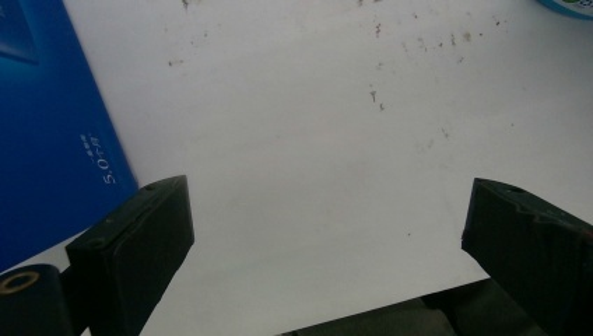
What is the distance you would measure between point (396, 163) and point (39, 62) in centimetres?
23.0

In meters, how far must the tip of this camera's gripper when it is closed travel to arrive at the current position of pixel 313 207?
0.12

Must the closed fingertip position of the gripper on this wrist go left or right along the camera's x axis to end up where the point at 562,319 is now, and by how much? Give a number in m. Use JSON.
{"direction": "right", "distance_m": 0.044}

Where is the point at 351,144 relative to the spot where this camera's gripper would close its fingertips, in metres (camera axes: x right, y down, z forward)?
(0.031, -0.025, 0.109)

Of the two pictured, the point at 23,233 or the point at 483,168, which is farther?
the point at 483,168

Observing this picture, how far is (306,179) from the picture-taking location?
0.743 ft

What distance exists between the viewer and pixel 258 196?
228 millimetres

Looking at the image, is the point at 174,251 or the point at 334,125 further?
the point at 334,125

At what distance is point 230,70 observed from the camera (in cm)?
21.4

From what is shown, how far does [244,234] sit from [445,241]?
0.16 meters

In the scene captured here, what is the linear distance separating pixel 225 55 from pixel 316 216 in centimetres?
13.4

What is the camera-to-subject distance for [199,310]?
24.2cm

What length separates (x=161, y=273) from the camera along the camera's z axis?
81mm

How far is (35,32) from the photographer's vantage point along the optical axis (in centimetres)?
16.9

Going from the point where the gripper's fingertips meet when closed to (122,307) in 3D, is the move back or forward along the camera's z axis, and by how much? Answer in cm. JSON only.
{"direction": "back", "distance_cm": 5.0}

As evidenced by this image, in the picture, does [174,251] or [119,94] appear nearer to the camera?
[174,251]

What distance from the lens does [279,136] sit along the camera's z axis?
0.22 metres

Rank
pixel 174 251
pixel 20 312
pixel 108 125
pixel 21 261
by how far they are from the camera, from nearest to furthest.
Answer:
pixel 20 312
pixel 174 251
pixel 21 261
pixel 108 125

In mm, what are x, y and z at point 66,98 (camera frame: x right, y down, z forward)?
(-135, -41, 177)

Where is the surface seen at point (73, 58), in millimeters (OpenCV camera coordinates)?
(-145, -71, 195)

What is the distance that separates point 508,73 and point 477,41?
0.03 meters

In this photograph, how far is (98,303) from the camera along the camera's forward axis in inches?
2.44

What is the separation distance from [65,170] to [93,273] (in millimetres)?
131

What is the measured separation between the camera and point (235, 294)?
0.789 feet

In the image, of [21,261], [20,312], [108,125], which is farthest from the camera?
[108,125]

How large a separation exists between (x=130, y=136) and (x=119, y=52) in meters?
0.06

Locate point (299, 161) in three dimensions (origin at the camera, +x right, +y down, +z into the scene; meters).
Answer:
(0.002, -0.005, 0.224)
